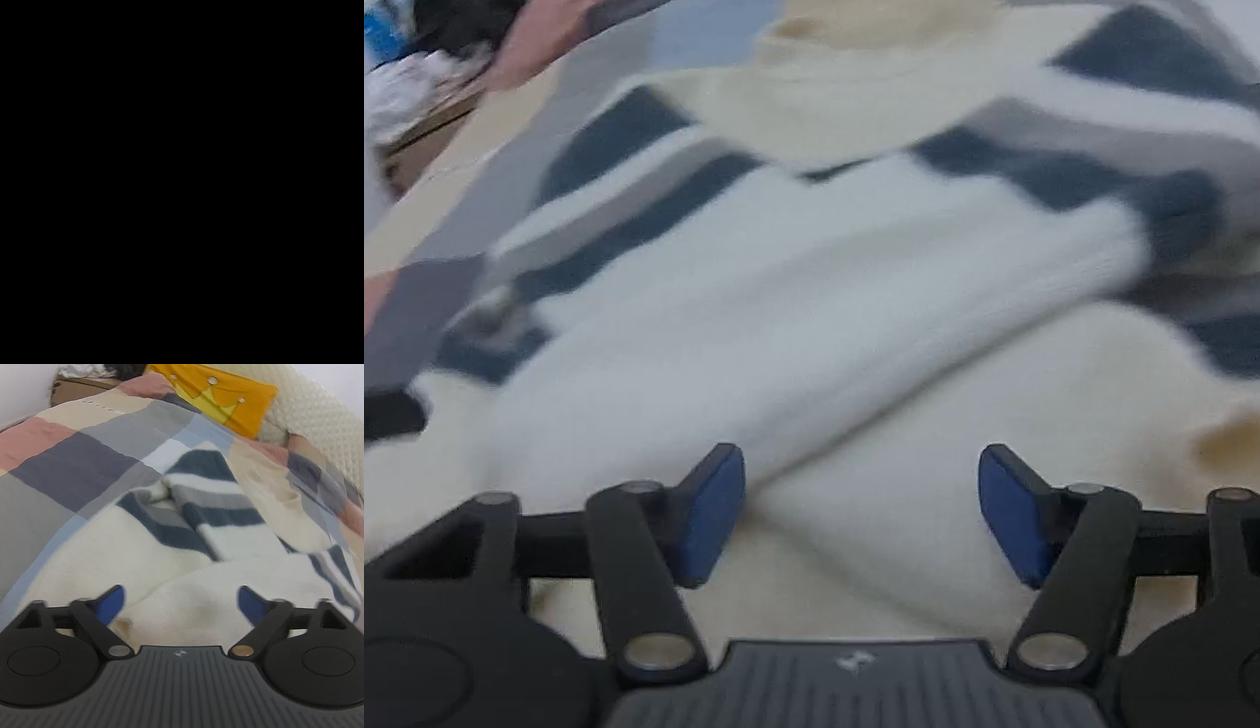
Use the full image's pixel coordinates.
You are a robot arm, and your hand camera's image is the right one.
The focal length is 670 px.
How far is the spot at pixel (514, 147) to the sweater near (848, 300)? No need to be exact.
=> 61 cm
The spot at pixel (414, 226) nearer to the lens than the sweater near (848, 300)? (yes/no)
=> no
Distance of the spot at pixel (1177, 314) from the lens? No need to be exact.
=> 21 cm
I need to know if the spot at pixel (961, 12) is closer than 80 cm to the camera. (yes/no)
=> yes
